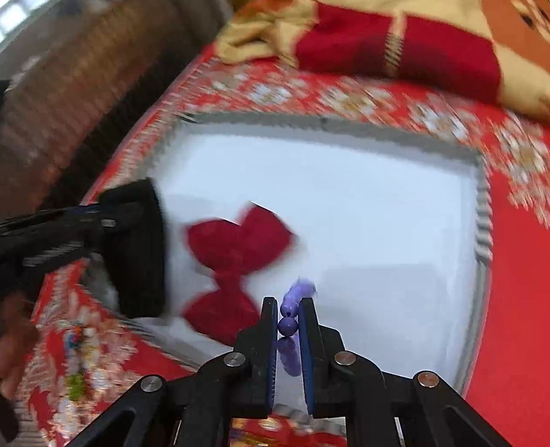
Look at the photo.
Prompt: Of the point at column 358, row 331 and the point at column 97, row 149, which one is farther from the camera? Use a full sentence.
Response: Of the pair the point at column 97, row 149 and the point at column 358, row 331, the one farther out is the point at column 97, row 149.

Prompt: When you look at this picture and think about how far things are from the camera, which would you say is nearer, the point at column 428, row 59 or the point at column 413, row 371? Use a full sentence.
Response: Checking the point at column 428, row 59 against the point at column 413, row 371, the one with less depth is the point at column 413, row 371.

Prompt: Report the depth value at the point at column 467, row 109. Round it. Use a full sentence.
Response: The distance between the lens and the point at column 467, row 109 is 9in.

